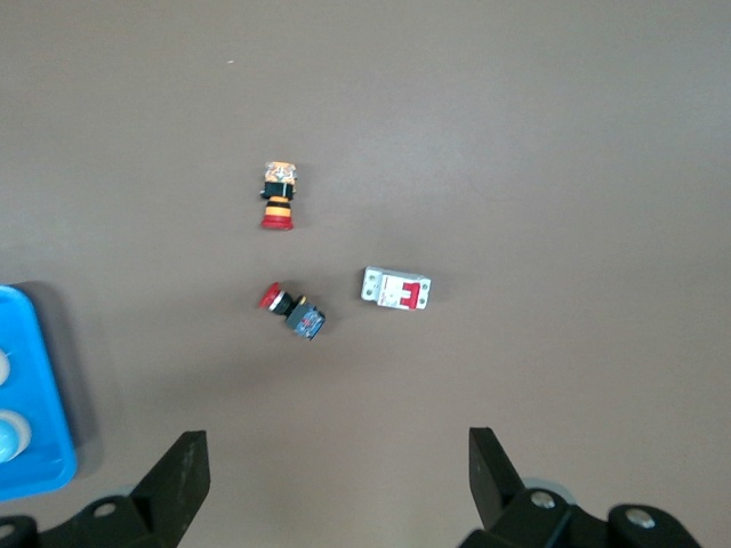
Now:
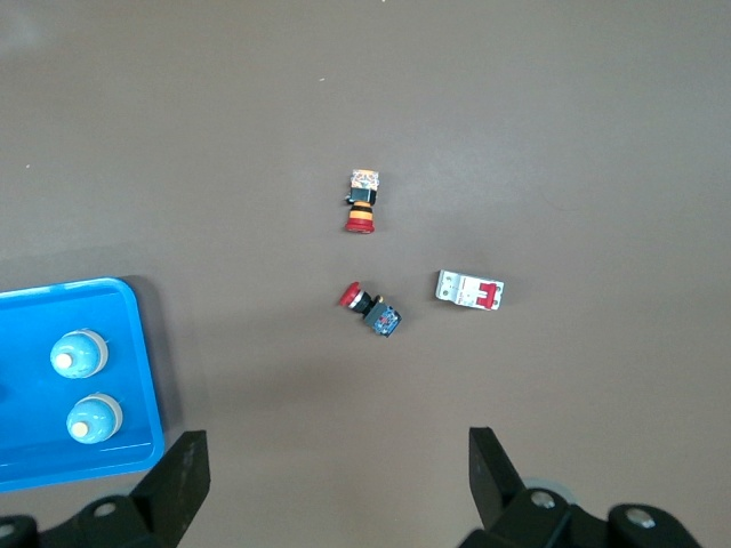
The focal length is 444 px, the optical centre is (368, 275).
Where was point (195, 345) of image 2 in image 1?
[106, 353]
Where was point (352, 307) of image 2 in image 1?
[272, 309]
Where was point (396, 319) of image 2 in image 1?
[320, 320]
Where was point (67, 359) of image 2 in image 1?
out of view
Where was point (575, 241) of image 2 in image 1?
[506, 233]
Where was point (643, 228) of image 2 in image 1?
[576, 219]
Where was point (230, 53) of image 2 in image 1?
[124, 30]
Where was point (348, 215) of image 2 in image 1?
[264, 211]
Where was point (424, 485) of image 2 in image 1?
[357, 487]
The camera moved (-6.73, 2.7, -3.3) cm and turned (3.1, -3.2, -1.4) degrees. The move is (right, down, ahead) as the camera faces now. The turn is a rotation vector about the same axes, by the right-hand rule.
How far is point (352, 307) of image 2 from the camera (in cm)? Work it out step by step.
Same point in image 1: (272, 309)
Lens distortion: small
Without the rotation = (272, 309) rotated by (-3.1, 3.2, 1.4) degrees = (296, 331)
Shift in x = 296 - 352 = -56 px
Pixels from centre = 296 - 368 = -72 px
Depth = (focal length * move right - pixels from centre * move ahead) / shift = (444 * (-6.73) - (-72) * (-3.3)) / (-56) = (-2988.12 - 237.6) / (-56) = -3225.72 / (-56) = 57.6 cm
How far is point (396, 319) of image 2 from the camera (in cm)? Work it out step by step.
Same point in image 1: (320, 320)
Lens distortion: small
Without the rotation = (320, 320) rotated by (-3.1, 3.2, 1.4) degrees = (343, 343)
Shift in x = 343 - 396 = -53 px
Pixels from centre = 343 - 368 = -25 px
Depth = (focal length * move right - pixels from centre * move ahead) / shift = (444 * (-6.73) - (-25) * (-3.3)) / (-53) = (-2988.12 - 82.5) / (-53) = -3070.62 / (-53) = 57.9 cm
